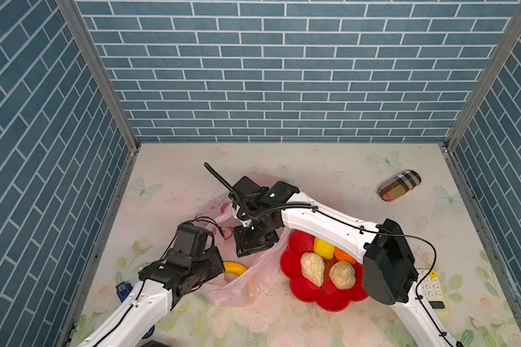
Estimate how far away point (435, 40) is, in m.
0.966
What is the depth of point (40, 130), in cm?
78.6
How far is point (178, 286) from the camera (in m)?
0.604
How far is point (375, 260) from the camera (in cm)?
53.0
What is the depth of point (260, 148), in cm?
124.0
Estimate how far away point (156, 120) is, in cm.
119.2
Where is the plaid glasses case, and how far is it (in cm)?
(407, 180), 109.2 cm
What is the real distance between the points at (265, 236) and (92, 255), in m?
0.589
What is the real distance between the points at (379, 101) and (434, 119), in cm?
22.8
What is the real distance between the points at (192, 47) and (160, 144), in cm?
43.9
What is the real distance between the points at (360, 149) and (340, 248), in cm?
70.6
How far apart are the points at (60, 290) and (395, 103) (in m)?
1.132
